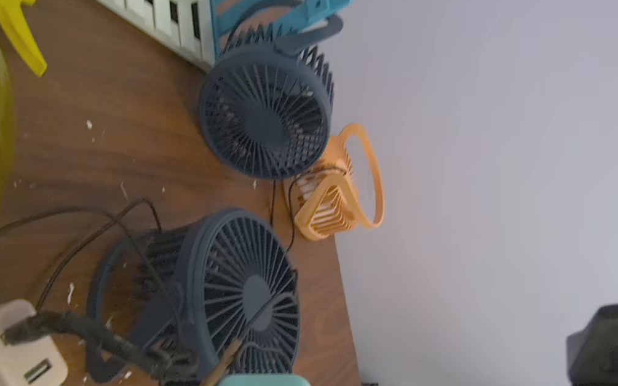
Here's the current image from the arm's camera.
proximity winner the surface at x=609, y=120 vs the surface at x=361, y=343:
surface at x=609, y=120
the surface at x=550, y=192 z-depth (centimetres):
61.5
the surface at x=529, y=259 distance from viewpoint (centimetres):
61.9
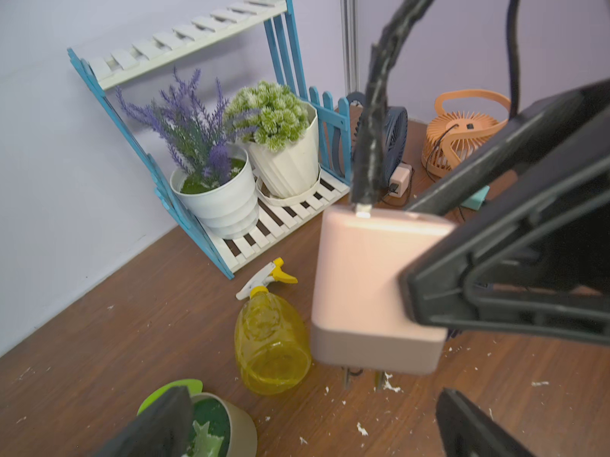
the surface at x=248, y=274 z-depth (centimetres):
46.6
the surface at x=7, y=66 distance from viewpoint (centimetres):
35.5
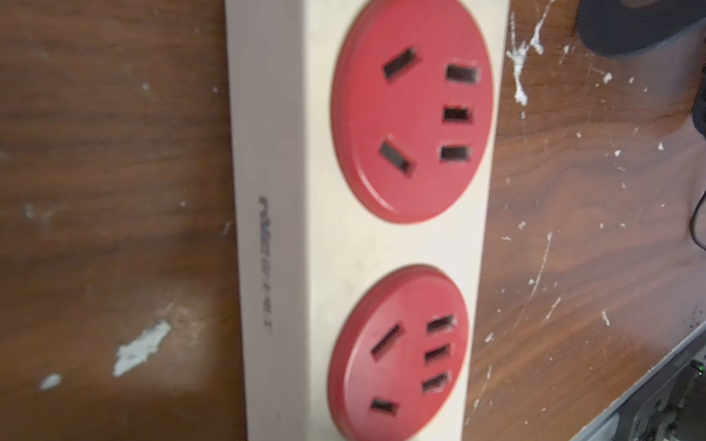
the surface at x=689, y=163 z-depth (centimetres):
26.9
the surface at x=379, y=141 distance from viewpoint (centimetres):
6.9
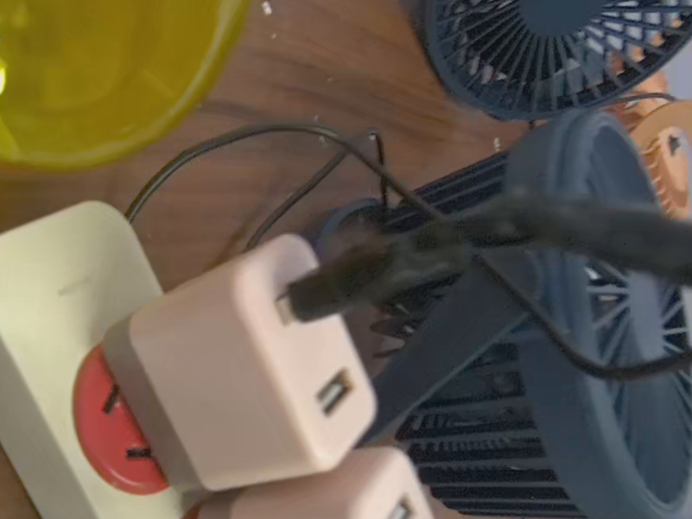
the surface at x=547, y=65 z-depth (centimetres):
38.6
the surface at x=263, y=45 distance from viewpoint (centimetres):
26.7
